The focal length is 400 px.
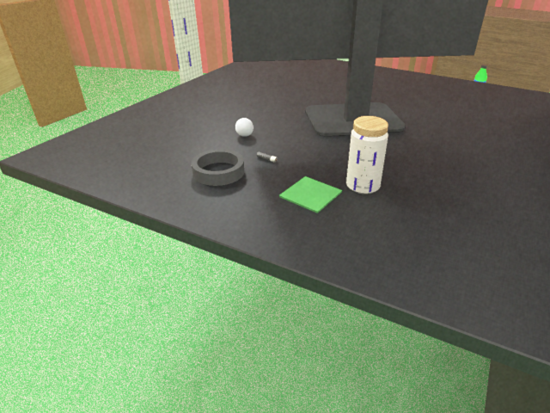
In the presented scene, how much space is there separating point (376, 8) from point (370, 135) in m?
0.34

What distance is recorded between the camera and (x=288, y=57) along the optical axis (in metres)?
0.87

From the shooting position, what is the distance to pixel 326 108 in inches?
39.94

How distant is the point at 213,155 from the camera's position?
31.46 inches

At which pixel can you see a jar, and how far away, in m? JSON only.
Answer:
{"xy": [367, 154], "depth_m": 0.659}

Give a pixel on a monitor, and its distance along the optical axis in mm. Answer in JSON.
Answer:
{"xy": [354, 40], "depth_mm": 843}

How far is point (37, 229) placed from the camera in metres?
2.06

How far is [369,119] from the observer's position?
2.192 feet

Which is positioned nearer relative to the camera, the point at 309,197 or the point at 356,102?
the point at 309,197

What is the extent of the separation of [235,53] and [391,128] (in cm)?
38.4

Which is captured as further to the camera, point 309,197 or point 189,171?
point 189,171

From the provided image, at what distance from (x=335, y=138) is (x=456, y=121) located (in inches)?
13.00

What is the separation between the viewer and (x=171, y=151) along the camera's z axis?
0.85 metres

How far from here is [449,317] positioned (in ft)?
1.58

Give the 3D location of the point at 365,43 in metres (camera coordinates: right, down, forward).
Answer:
(0.195, -0.349, 0.849)

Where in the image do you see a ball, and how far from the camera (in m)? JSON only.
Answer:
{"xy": [244, 126], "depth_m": 0.881}

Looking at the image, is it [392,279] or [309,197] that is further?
[309,197]

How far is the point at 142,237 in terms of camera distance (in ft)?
6.54

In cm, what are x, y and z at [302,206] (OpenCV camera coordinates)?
(4.7, -0.1, 68.1)

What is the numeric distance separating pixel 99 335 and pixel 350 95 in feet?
4.12
